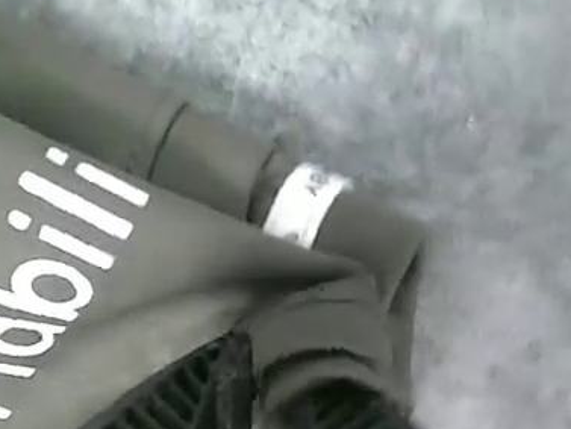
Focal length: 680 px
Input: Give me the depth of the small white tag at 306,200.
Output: 13.2 cm
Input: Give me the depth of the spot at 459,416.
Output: 16.0 cm
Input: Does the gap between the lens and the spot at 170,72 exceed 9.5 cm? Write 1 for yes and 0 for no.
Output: 1
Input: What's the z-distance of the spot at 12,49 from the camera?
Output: 13.0 cm
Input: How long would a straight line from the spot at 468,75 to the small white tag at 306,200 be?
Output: 4.4 cm
